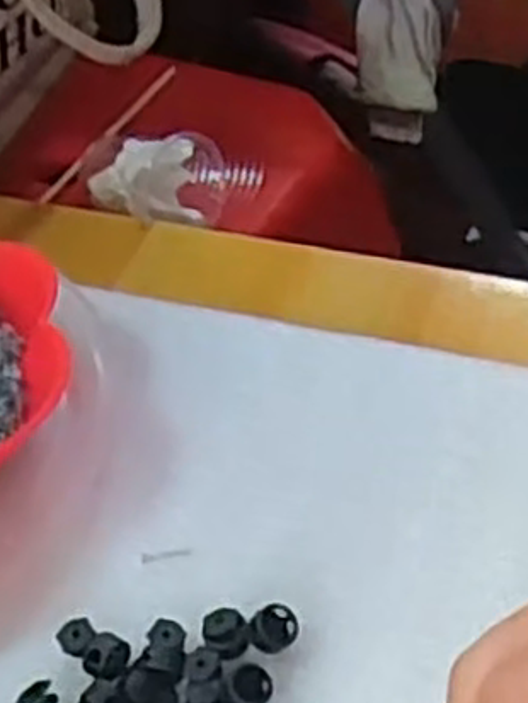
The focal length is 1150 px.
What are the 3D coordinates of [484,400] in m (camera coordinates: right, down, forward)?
(0.100, 0.023, 0.518)

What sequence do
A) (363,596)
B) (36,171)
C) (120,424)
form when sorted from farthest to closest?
(36,171) > (120,424) > (363,596)

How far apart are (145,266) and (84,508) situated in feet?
0.621

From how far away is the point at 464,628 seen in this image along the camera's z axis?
443 millimetres

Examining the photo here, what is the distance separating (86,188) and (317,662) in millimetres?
351

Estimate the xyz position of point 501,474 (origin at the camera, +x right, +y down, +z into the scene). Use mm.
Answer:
(103, 53, 491)

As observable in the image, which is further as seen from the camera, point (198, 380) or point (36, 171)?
point (36, 171)

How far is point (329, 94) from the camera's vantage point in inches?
49.65

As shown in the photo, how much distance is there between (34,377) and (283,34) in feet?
2.712

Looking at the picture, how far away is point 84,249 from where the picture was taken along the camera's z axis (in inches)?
26.68

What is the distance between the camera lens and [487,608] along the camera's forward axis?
44.6cm

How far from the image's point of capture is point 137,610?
47.2 centimetres

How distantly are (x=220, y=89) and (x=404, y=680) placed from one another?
1.582 feet

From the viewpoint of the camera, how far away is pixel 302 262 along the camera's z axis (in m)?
0.626

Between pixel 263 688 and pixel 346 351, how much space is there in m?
0.177

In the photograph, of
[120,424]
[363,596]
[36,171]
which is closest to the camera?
[363,596]

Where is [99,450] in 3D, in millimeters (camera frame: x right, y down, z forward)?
(-75, 46, 534)

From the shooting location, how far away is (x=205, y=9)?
4.074ft

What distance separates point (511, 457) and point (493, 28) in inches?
24.60

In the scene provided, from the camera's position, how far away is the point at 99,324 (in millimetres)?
583

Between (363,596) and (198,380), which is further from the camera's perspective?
(198,380)

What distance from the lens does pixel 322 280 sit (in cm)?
62.2
